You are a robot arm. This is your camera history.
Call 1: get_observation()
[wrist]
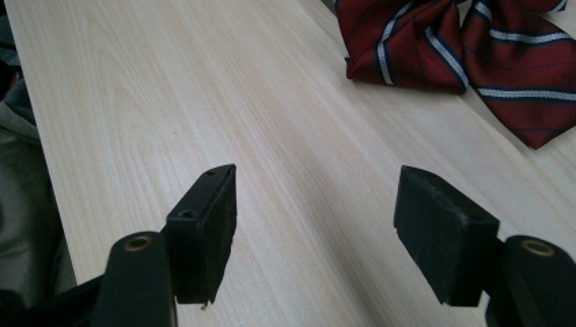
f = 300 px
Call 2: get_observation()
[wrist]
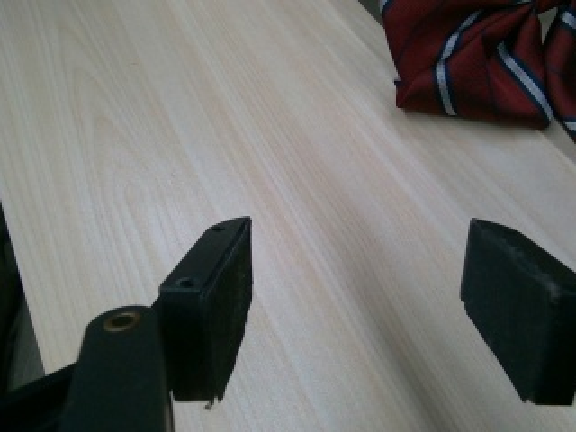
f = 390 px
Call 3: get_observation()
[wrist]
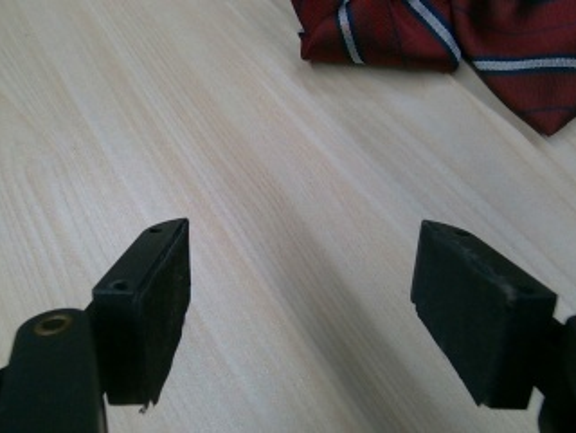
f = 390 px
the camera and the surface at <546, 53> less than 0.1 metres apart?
no
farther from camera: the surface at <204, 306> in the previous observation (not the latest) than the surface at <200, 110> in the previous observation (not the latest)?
no
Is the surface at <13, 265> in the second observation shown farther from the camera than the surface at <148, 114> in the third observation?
yes
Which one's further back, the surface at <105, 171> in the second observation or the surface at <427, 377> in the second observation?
the surface at <105, 171> in the second observation
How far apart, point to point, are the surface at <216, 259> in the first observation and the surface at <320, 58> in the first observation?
0.154 metres
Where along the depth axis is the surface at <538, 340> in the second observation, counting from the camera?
0.068 metres
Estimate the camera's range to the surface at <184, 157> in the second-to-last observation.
0.210 metres
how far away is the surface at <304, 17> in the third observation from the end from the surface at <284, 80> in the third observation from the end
0.052 metres
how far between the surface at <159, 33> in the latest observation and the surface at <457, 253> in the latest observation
0.184 metres
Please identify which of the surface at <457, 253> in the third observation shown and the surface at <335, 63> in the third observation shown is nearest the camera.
the surface at <457, 253> in the third observation shown
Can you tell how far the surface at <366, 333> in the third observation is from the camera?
0.151 metres
